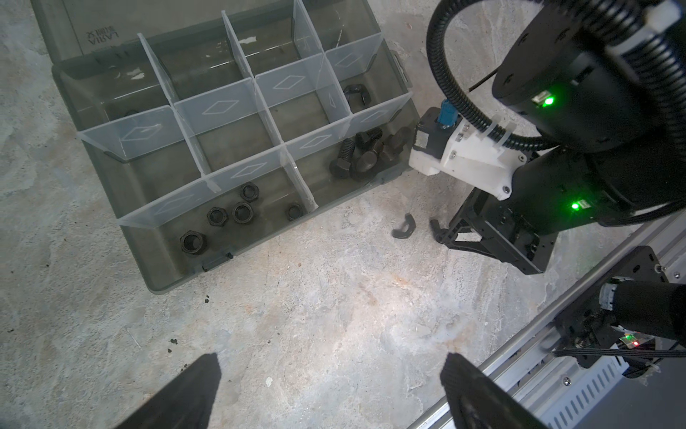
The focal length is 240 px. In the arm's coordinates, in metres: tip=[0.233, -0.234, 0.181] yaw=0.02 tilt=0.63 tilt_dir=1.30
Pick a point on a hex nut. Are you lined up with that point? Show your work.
Hex nut: pixel (194, 240)
Spot straight below the gripper: (301, 295)
Gap right in the picture ≈ -0.111 m
Gap up in the picture ≈ 0.056 m
Picture right, in the arm's axes = (cos(yaw), sin(yaw)) = (cos(0.02), sin(0.02)) = (1.000, 0.020)
Picture up, in the arm's axes = (-sin(yaw), cos(yaw)) = (-0.020, 1.000)
Move = gap right · picture right + gap up · picture up = -0.111 · (1.000, 0.020) + 0.056 · (-0.020, 1.000) = (-0.112, 0.054) m
New position = tip + move = (0.233, -0.234) + (-0.112, 0.054) = (0.121, -0.180) m
Distance to move = √((-0.112)² + 0.054²) = 0.124 m
Lined up (within 0.02 m)? 0.124 ≥ 0.02, so no
